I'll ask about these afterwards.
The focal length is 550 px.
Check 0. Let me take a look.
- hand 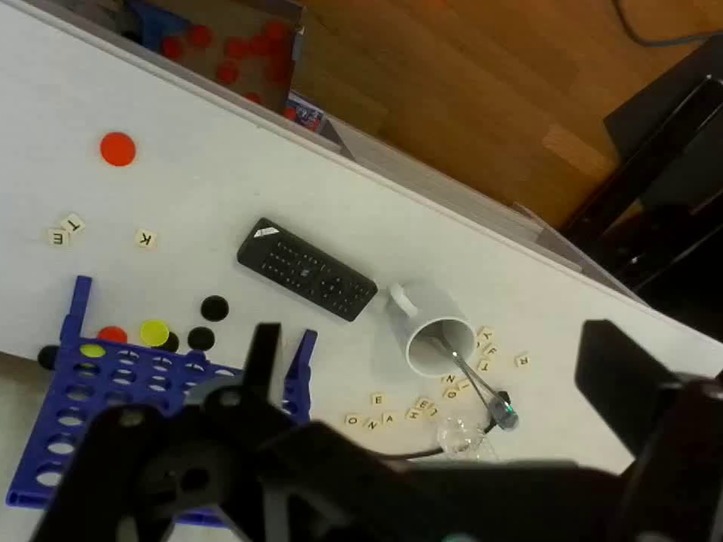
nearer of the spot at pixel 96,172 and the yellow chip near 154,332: The spot at pixel 96,172
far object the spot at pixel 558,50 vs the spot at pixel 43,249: The spot at pixel 558,50
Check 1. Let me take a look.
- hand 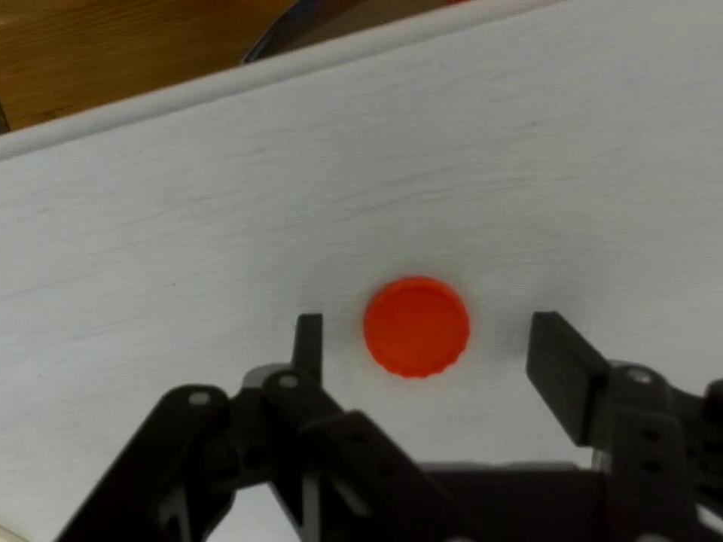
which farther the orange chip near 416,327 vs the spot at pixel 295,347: The orange chip near 416,327
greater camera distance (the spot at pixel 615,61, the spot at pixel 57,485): The spot at pixel 57,485
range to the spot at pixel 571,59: 15.3 cm
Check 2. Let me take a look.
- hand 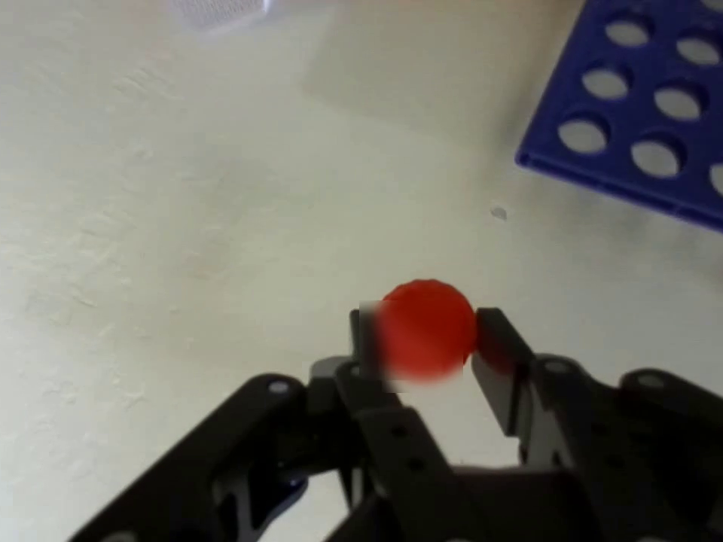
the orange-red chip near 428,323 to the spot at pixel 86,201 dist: 34.7 cm
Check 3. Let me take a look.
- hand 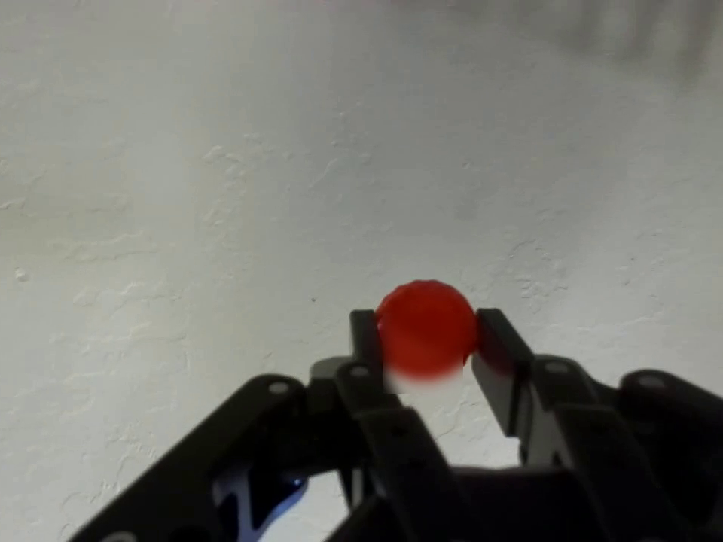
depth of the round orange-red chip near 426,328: 15.8 cm
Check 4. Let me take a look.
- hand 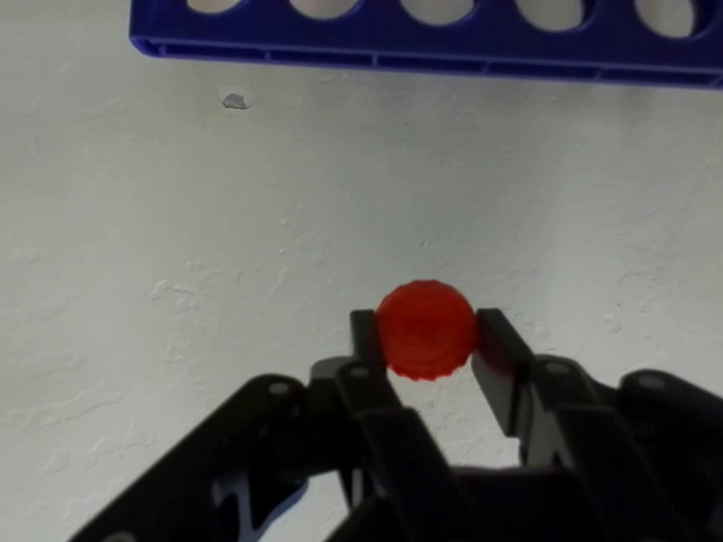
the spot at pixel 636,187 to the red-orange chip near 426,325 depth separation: 18.6 cm
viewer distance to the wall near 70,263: 29.7 cm
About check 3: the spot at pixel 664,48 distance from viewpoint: 36.0 cm
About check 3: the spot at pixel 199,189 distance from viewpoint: 32.0 cm
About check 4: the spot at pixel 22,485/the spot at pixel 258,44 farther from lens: The spot at pixel 22,485
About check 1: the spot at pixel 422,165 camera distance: 16.0 cm
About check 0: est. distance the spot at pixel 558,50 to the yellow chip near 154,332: 104.0 cm
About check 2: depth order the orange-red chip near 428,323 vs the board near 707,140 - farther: The board
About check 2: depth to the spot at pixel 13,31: 44.0 cm
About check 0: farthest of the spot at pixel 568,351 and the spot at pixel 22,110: The spot at pixel 568,351
